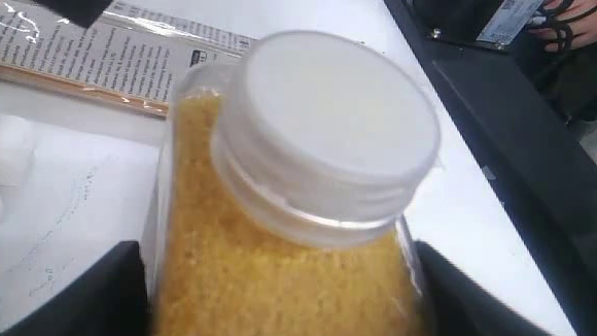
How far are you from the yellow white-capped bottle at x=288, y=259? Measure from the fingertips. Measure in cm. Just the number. 3.2
